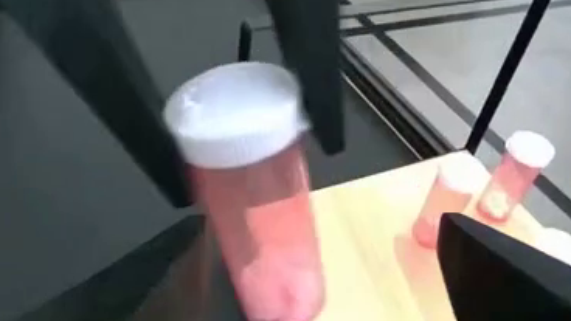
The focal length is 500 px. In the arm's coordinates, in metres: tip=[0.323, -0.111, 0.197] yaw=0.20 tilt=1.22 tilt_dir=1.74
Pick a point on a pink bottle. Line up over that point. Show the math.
Pink bottle: at (259, 230)
Where the gripper would land: (321, 232)
Gap right in the image ≈ -0.014 m
Gap up in the image ≈ -0.006 m
Image right, in the arm's axes = (cos(yaw), sin(yaw)) = (cos(0.20), sin(0.20)) = (0.980, 0.199)
Image up, in the arm's axes = (-sin(yaw), cos(yaw)) = (-0.199, 0.980)
Move = gap right · image right + gap up · image up = -0.014 · (0.980, 0.199) + (-0.006) · (-0.199, 0.980) = (-0.013, -0.009) m
Target = tip + move = (0.323, -0.111) + (-0.013, -0.009) = (0.310, -0.120) m
Length of the move = √((-0.013)² + (-0.009)²) = 0.016 m
Lined up to begin with (within 0.02 m)? 0.016 < 0.02, so yes
